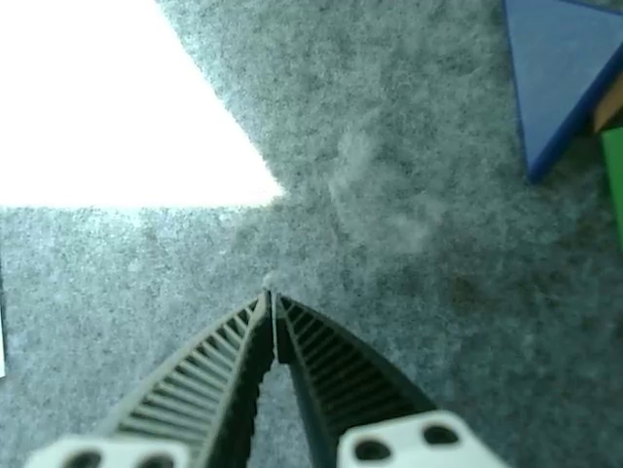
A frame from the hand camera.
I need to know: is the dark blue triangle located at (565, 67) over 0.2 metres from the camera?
No.

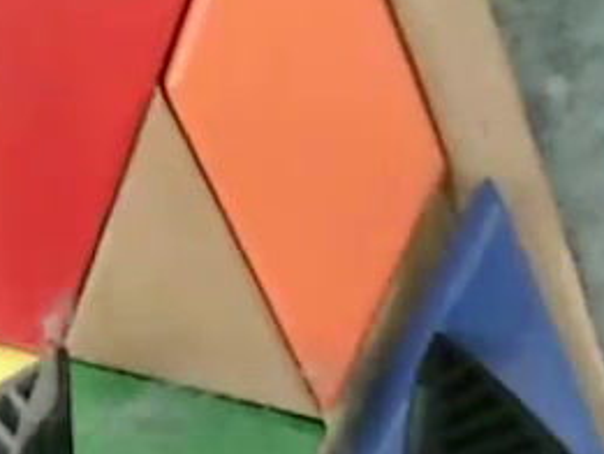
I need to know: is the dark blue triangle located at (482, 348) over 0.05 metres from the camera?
Yes.

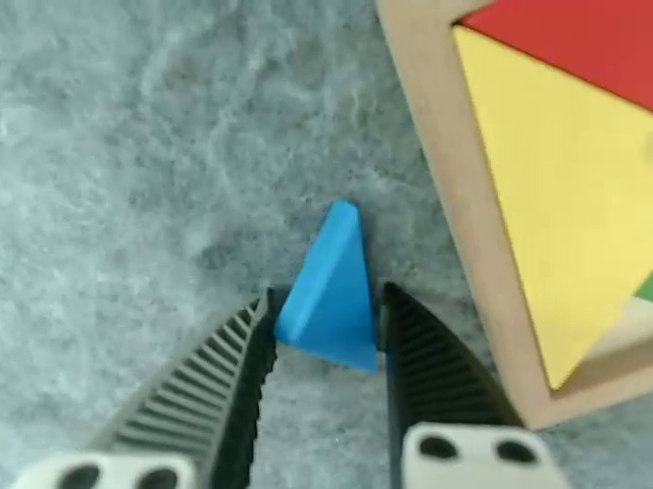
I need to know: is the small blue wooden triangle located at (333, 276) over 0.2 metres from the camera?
No.

